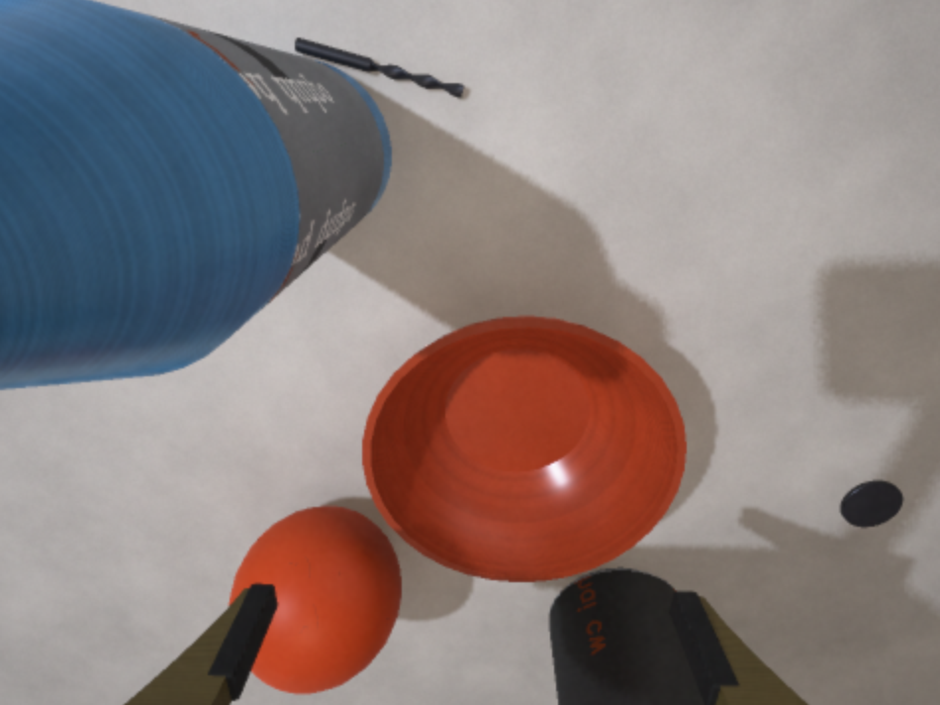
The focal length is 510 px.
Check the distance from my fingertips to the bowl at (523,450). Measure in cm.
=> The bowl at (523,450) is 7.8 cm away.
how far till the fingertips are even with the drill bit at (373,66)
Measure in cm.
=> Estimated 7.3 cm.
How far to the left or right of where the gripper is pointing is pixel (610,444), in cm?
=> For pixel (610,444): 5.4 cm to the right.
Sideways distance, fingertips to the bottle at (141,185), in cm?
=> It comes to 3.7 cm to the left.
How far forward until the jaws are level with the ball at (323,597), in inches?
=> 1.1 in.
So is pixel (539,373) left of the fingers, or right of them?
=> From what I can see, right.
